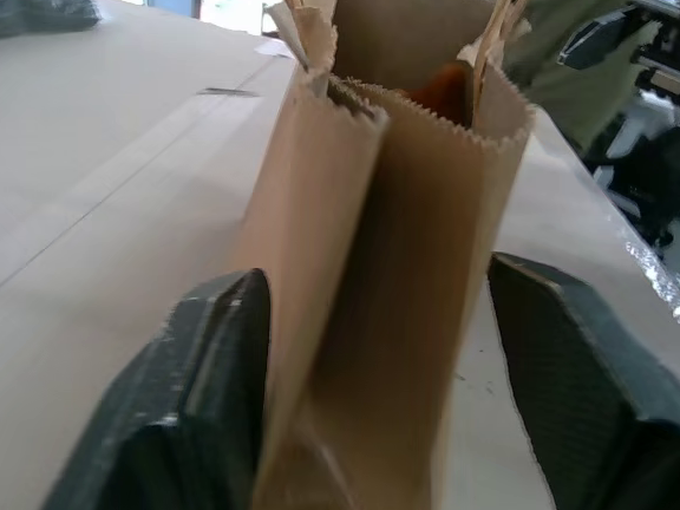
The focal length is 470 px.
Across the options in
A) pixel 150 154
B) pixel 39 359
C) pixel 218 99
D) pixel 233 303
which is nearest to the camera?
pixel 233 303

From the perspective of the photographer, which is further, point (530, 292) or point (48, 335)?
point (48, 335)

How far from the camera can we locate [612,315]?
0.070 metres

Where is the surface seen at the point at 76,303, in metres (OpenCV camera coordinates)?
(-0.116, 0.022, 0.200)

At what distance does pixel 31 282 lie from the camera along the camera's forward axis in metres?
0.205

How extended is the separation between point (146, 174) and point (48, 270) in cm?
11.0

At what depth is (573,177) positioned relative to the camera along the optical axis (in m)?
0.462

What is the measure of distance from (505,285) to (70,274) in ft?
0.670

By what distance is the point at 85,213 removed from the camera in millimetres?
257

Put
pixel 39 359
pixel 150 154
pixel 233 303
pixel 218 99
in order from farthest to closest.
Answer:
pixel 218 99
pixel 150 154
pixel 39 359
pixel 233 303

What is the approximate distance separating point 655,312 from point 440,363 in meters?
0.277

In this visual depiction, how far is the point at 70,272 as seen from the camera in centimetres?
21.6

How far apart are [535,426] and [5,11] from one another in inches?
23.38

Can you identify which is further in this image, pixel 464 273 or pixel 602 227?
pixel 602 227

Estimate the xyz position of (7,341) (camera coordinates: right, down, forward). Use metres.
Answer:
(-0.130, 0.034, 0.177)

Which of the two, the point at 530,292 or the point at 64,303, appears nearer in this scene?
the point at 530,292

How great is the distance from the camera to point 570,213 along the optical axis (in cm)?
38.8

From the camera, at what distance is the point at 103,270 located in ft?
0.725

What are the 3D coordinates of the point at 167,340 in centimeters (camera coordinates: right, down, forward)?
(-2.4, 1.2, 6.5)

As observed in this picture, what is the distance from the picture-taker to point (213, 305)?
0.234ft

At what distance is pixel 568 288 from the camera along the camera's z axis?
0.242 feet

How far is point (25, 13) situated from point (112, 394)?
1.897 ft
